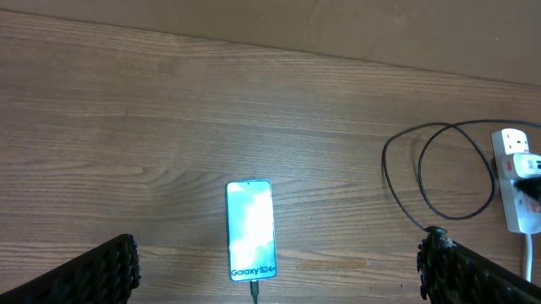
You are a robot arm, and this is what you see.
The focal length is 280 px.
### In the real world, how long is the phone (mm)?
158 mm, roughly.

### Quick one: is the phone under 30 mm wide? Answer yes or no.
no

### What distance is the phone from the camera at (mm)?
Roughly 464 mm from the viewpoint.

